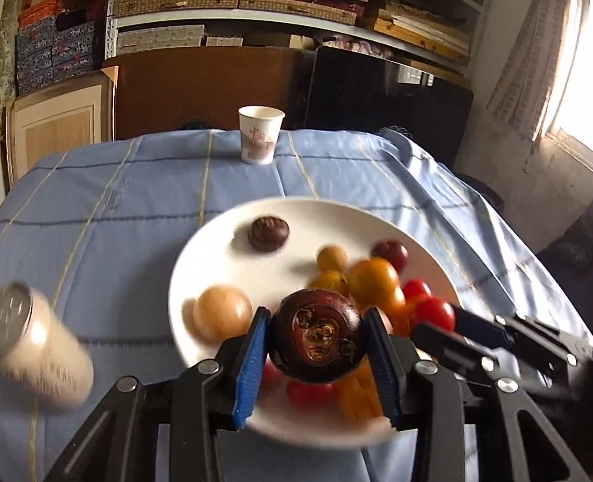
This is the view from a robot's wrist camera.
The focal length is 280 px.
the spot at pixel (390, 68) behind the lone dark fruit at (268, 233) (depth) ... 800 mm
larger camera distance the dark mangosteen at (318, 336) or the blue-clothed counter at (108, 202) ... the blue-clothed counter
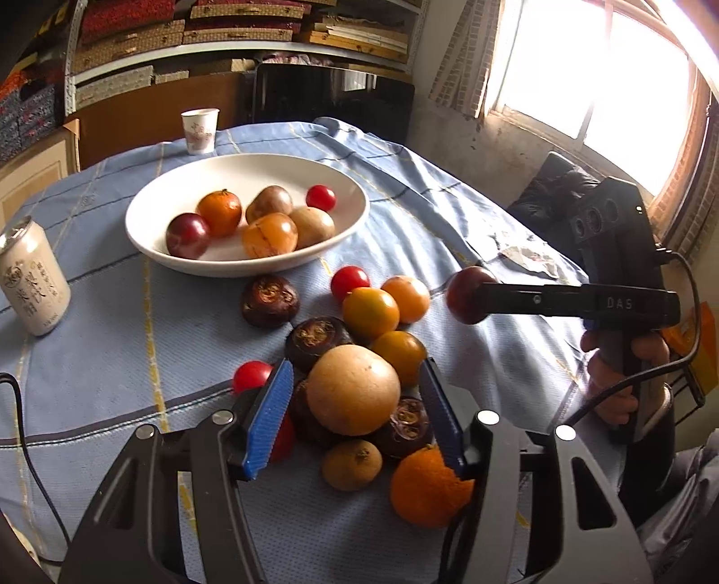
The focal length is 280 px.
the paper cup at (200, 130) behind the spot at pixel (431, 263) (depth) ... 95 mm
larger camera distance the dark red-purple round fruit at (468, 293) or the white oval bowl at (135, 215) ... the white oval bowl
